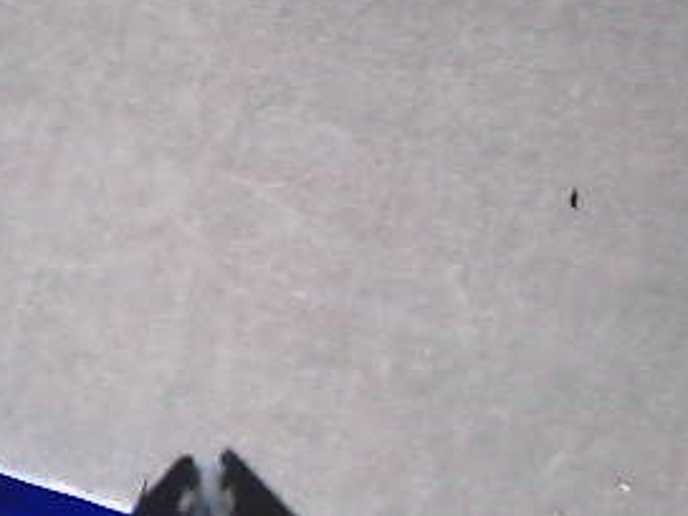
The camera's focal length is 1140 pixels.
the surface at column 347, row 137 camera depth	37 centimeters
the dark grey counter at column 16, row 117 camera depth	39 centimeters
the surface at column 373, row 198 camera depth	37 centimeters
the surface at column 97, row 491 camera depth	37 centimeters
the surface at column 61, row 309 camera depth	38 centimeters
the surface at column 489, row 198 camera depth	36 centimeters
